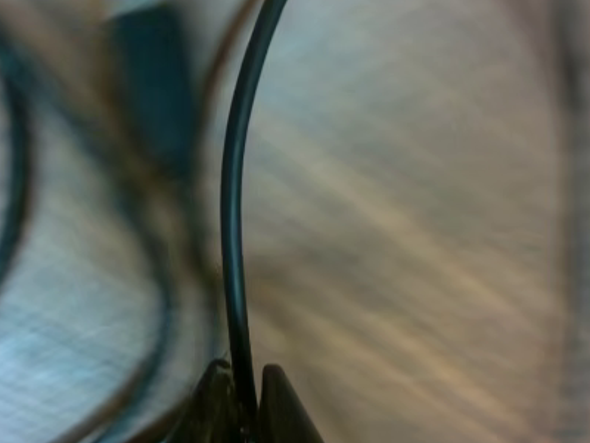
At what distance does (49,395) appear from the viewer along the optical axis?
0.116m

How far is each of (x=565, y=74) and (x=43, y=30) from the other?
0.423 ft

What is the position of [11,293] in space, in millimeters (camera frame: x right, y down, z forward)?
(-67, 17, 107)

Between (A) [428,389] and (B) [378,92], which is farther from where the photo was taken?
(A) [428,389]

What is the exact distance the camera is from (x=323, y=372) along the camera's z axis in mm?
136

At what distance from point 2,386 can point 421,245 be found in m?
0.113

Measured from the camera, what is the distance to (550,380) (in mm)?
160

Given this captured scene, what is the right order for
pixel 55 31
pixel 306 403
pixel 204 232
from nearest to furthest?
pixel 55 31, pixel 204 232, pixel 306 403

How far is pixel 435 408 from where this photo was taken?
15.1 centimetres

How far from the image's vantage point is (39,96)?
0.098 metres

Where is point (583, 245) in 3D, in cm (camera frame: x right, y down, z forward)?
(8.5, 0.7, 14.8)

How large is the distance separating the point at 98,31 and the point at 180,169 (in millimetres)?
34

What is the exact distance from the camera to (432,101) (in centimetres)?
12.3

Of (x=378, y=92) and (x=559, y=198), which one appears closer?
(x=378, y=92)

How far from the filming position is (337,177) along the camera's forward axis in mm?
121

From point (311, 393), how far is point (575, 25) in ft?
0.396

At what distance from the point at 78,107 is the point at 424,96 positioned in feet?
0.270

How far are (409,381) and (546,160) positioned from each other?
74 millimetres

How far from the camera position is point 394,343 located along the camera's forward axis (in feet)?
0.459

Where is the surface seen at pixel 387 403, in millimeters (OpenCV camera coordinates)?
(27, 54, 145)

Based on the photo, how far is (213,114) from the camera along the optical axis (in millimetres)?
109

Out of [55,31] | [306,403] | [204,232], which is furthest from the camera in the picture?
[306,403]

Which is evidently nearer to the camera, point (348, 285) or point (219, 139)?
point (219, 139)
